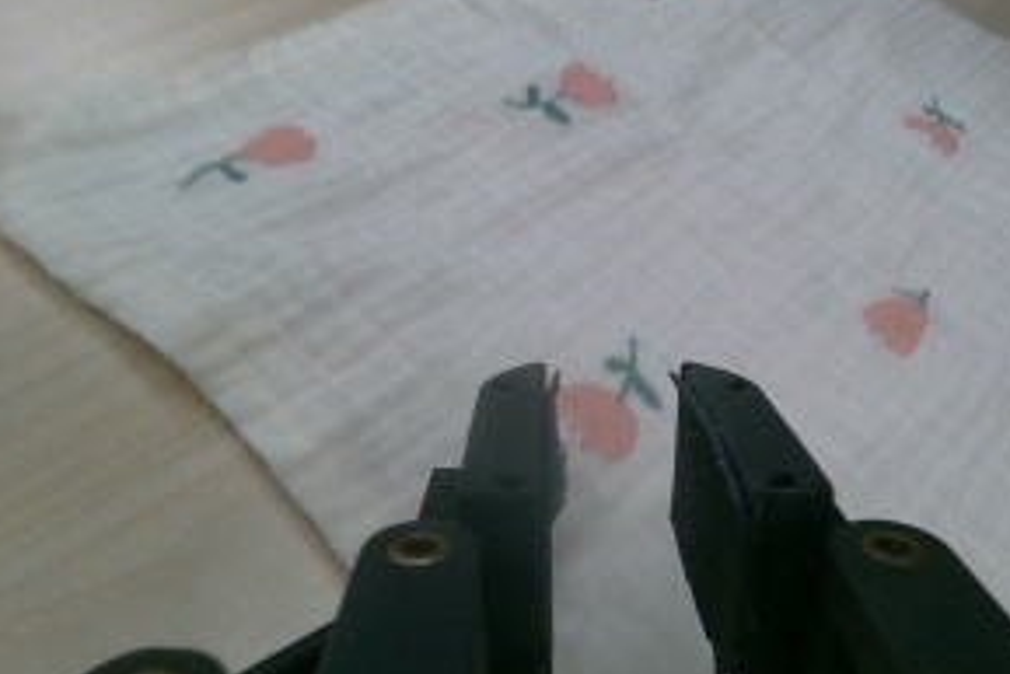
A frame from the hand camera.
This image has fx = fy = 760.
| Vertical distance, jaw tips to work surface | 0.03 meters. |
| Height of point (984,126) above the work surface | 0.00 meters. |
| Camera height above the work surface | 0.13 meters. |
